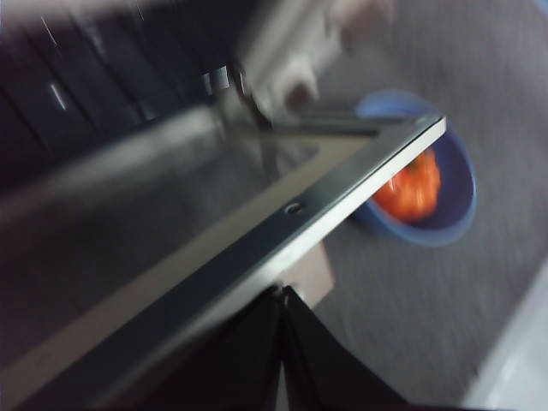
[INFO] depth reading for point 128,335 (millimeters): 92
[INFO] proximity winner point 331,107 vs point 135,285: point 135,285
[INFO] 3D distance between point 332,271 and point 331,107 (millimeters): 158
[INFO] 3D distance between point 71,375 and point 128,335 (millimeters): 14
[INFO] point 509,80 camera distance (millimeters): 515
